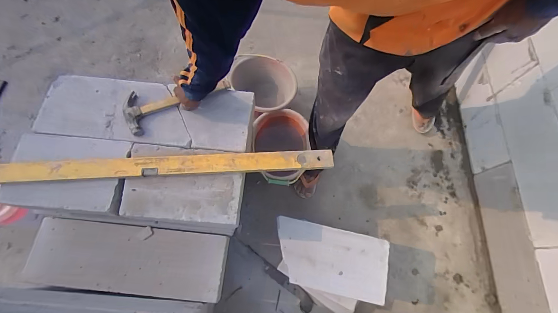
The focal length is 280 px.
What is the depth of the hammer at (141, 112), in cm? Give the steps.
Opposite edges: (129, 130), (225, 78)
Physical size across the view ~ 32.8 cm
Size in pixels = sqrt((225 - 129)**2 + (130 - 78)**2) = 109 px
Distance = focal length * physical size / size in pixels = 280 * 32.8 / 109 = 84.3 cm
